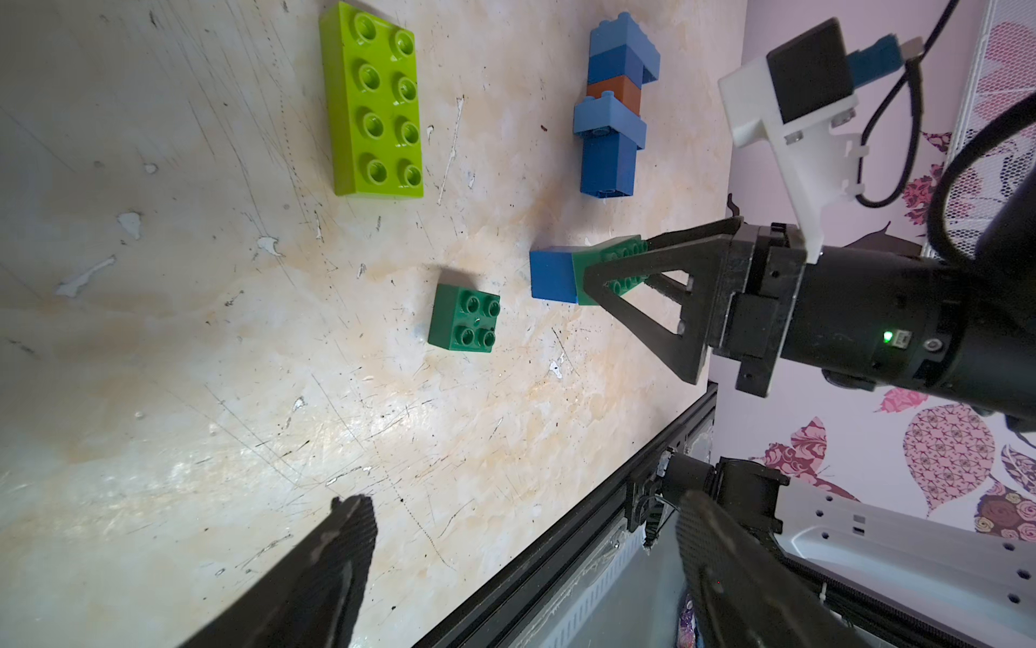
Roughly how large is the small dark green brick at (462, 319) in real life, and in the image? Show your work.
Real size ≈ 3.5 cm
Edges: (432, 314), (495, 325)
Size in pixels = √((495 − 432)² + (325 − 314)²) = 64 px
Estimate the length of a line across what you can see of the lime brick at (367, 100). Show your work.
Real size ≈ 3.5 cm
Edges: (327, 103), (417, 97)
Size in pixels = √((417 − 327)² + (103 − 97)²) = 90 px
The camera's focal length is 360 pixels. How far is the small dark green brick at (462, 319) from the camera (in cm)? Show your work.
Depth = focal length × real size ÷ size in pixels = 360 × 3.5 ÷ 64 = 19.7 cm
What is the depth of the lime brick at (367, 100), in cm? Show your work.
Depth = focal length × real size ÷ size in pixels = 360 × 3.5 ÷ 90 = 14.0 cm
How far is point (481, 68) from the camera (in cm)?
20.4
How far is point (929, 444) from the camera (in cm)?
55.8
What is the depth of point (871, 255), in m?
0.167
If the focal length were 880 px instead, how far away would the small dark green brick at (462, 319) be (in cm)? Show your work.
Depth = focal length × real size ÷ size in pixels = 880 × 3.5 ÷ 64 = 48.1 cm
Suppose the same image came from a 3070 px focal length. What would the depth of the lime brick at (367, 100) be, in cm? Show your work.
Depth = focal length × real size ÷ size in pixels = 3070 × 3.5 ÷ 90 = 119.4 cm
